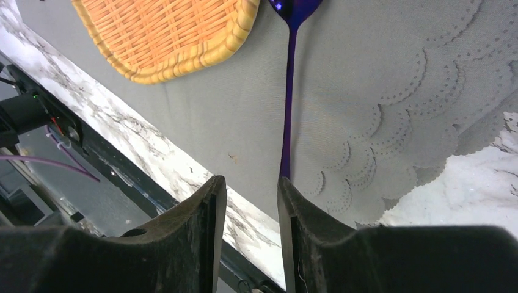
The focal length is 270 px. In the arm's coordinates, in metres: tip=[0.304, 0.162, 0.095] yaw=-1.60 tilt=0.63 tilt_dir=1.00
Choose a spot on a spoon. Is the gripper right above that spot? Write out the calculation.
Spoon: pixel (288, 91)
Going straight down, the gripper lands at: (305, 127)
Gap right in the image ~ -0.014 m
Gap up in the image ~ 0.028 m
Image right, in the arm's axes = (cos(yaw), sin(yaw)) = (cos(-1.60), sin(-1.60)) = (-0.029, -1.000)
Image up, in the arm's axes = (-sin(yaw), cos(yaw)) = (1.000, -0.029)
Move = gap right * image right + gap up * image up = -0.014 * (-0.029, -1.000) + 0.028 * (1.000, -0.029) = (0.028, 0.013) m
Target = tip + move = (0.304, 0.162) + (0.028, 0.013) = (0.332, 0.175) m
Distance to move = sqrt(0.028**2 + 0.013**2) = 0.031 m
Lined up (within 0.02 m)? 0.031 >= 0.02, so no
